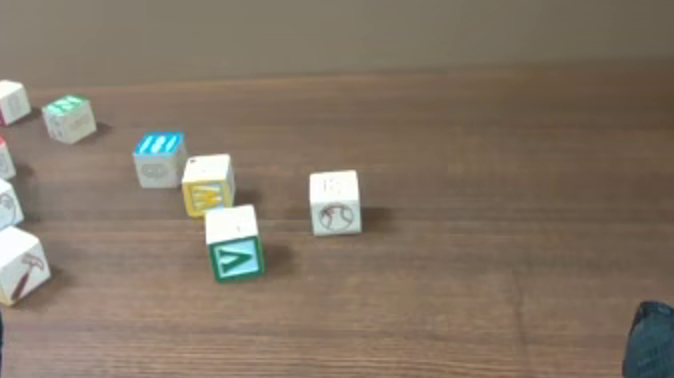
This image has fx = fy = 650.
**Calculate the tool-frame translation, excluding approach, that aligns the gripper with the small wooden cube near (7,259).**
Move 17.7 cm left and 16.7 cm down.

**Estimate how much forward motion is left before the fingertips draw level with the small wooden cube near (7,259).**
22.3 cm in the pointing direction.

